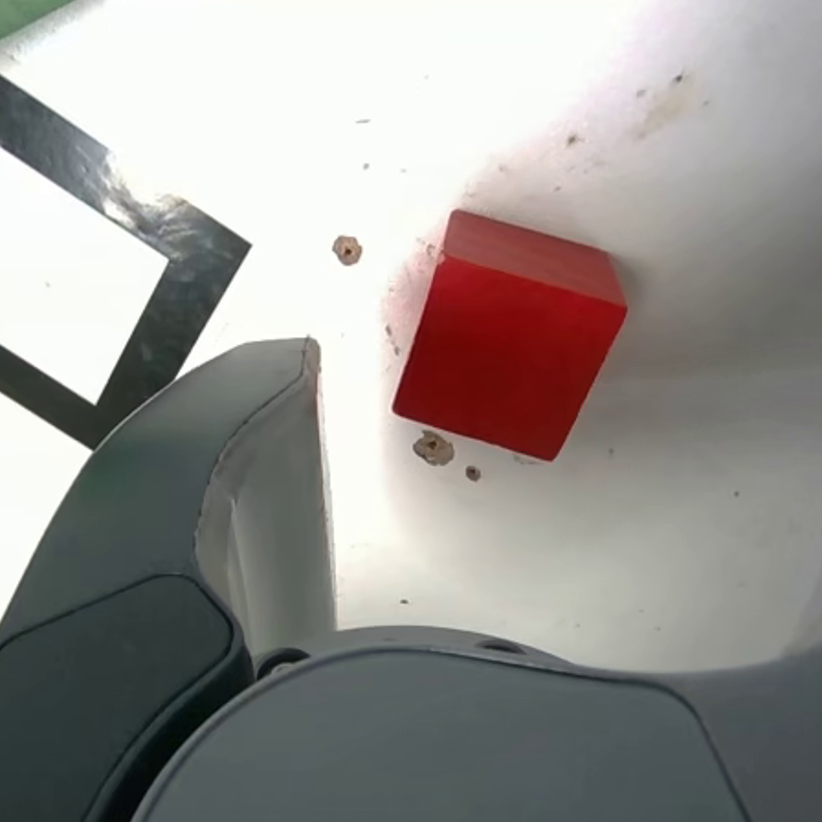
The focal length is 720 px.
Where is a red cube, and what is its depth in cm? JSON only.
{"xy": [525, 309], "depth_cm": 14.9}
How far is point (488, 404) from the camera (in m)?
0.162
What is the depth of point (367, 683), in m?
0.060
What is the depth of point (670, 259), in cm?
17.5
